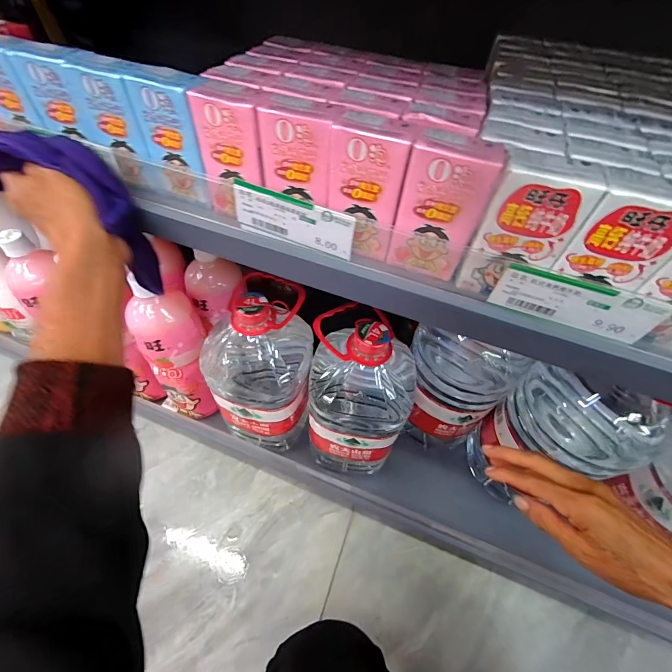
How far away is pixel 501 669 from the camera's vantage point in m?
0.540

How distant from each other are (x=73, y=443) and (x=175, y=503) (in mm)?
532

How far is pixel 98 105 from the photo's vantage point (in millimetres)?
248

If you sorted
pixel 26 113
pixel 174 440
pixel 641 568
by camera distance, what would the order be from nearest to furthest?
1. pixel 641 568
2. pixel 26 113
3. pixel 174 440

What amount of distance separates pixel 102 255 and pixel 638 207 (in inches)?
13.59

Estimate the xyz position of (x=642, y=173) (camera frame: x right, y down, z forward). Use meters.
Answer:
(0.168, -0.089, 0.181)

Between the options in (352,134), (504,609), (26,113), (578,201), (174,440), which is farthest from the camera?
(174,440)

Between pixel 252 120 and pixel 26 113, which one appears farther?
pixel 26 113

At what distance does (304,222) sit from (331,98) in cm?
8.5

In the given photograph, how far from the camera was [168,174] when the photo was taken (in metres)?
0.270

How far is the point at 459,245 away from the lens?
0.223 metres

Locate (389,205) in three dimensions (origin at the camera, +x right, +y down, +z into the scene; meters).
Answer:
(0.036, -0.088, 0.221)

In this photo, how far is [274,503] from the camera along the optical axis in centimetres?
65.2

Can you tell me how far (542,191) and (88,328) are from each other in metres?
0.305

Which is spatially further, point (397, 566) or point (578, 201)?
point (397, 566)

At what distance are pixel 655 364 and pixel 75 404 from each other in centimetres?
37.9

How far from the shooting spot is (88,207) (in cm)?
25.3

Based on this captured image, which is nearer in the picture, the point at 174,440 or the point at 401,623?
the point at 401,623

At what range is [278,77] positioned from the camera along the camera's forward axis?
0.246 m

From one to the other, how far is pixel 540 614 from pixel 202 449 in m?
0.706

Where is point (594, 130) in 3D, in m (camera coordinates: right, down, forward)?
(0.169, -0.134, 0.215)

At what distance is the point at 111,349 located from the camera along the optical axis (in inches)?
9.70

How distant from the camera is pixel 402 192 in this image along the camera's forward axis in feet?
0.695
